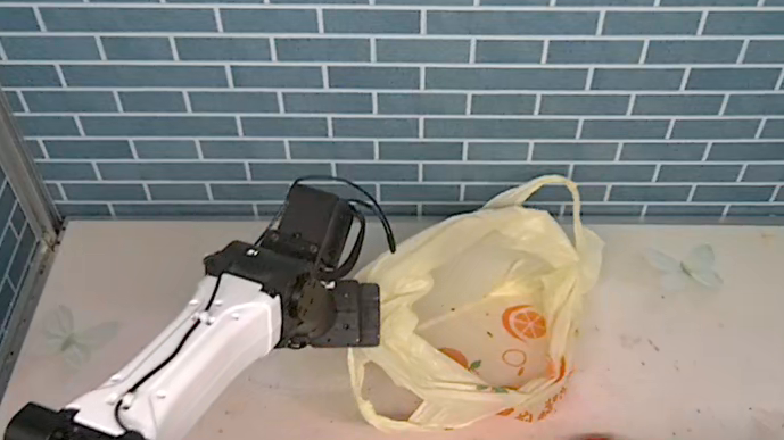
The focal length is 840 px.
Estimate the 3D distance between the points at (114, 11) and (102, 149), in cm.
22.4
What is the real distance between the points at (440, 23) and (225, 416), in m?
0.55
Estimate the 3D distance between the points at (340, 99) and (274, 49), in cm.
10.8
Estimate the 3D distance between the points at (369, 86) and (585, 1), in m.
0.29
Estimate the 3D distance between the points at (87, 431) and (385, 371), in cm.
44.0
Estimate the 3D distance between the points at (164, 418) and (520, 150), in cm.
76.7
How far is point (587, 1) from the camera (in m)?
0.99
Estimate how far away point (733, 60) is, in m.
1.07
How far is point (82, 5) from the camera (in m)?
1.00
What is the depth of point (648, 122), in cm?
113.5
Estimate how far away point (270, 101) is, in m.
1.11
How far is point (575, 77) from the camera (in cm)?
108.3
